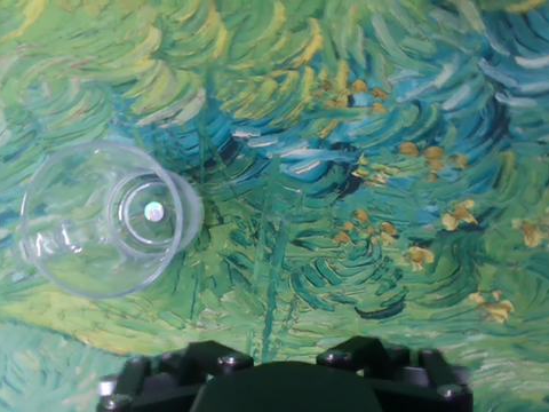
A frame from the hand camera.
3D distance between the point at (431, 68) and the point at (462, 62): 26 mm
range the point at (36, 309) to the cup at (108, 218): 95 mm
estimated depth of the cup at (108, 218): 430 mm
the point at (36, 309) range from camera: 433 mm
